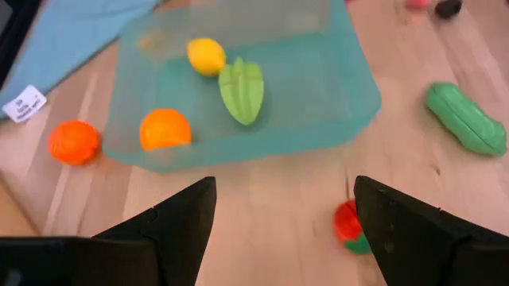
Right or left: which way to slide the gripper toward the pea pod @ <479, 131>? Pretty sure it's right.
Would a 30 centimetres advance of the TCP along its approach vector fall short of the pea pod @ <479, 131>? no
